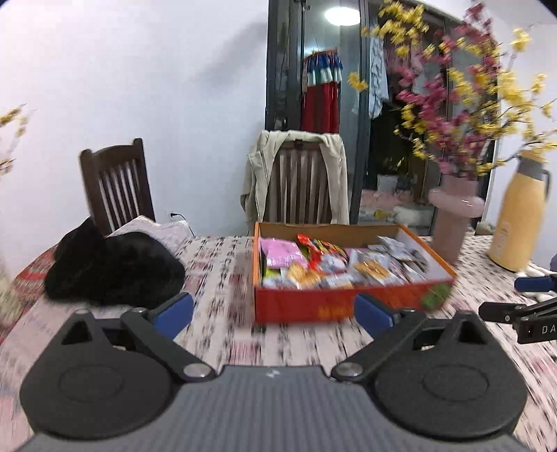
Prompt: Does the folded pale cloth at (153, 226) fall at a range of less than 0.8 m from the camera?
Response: Yes

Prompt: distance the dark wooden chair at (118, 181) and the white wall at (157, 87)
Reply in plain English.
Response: Around 0.656 m.

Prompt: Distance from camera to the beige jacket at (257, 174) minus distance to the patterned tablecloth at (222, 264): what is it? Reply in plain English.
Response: Close to 0.779 m.

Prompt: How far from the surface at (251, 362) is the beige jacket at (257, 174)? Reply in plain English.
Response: Around 1.086 m, point to point.

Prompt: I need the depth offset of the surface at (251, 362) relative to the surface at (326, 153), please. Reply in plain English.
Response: -0.964 m.

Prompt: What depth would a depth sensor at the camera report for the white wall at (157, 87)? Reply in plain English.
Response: The depth is 1.133 m.

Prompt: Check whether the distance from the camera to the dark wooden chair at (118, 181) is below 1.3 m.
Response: Yes

